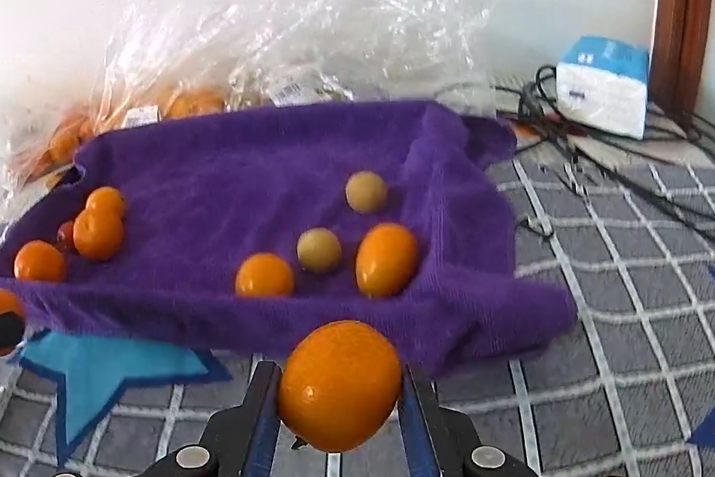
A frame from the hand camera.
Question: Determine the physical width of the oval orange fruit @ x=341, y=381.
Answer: about 3.0 cm

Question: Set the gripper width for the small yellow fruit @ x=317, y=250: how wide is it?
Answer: about 2.5 cm

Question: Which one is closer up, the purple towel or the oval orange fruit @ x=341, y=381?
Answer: the oval orange fruit

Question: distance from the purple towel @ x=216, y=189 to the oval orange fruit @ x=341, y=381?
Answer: about 26.0 cm

